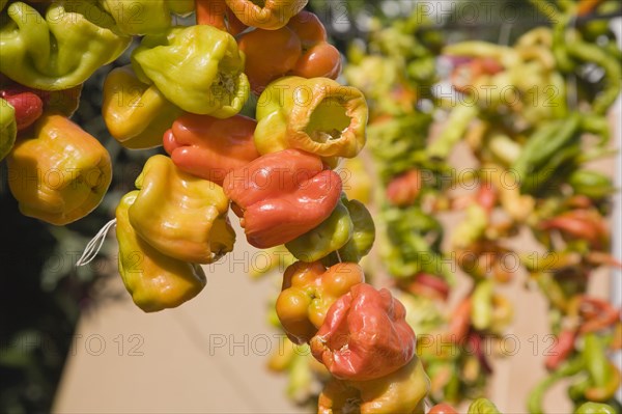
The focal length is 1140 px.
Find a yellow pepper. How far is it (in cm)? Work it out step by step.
Location: (152, 268)
Endpoints: (116, 209), (180, 303)
Size in pixels = √((180 − 116)² + (303 − 209)²) = 114 px
Physical size ≈ 9.0 cm
Depth = focal length × physical size / size in pixels = 1140 × 9.0 / 114 = 90.0 cm
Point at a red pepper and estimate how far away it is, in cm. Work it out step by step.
Location: (282, 196)
Endpoints: (233, 210), (340, 180)
Size in pixels = √((340 − 233)² + (210 − 180)²) = 111 px
Physical size ≈ 8.5 cm
Depth = focal length × physical size / size in pixels = 1140 × 8.5 / 111 = 87.3 cm
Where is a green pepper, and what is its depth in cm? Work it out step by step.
Location: (195, 70)
Endpoints: (139, 46), (248, 92)
Size in pixels = √((248 − 139)² + (92 − 46)²) = 118 px
Physical size ≈ 8.9 cm
Depth = focal length × physical size / size in pixels = 1140 × 8.9 / 118 = 86.0 cm
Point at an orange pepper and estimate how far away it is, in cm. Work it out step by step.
Location: (289, 52)
Endpoints: (246, 58), (333, 46)
Size in pixels = √((333 − 246)² + (58 − 46)²) = 88 px
Physical size ≈ 7.0 cm
Depth = focal length × physical size / size in pixels = 1140 × 7.0 / 88 = 90.7 cm
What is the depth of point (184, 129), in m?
0.875
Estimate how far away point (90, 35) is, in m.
0.861
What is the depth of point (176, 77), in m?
0.855
